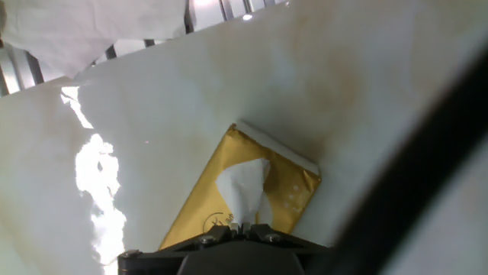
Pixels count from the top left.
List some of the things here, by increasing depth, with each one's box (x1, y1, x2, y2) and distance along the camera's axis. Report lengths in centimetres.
gold tissue pack: [159, 122, 321, 249]; 27.8 cm
white cloth: [2, 0, 185, 78]; 33.4 cm

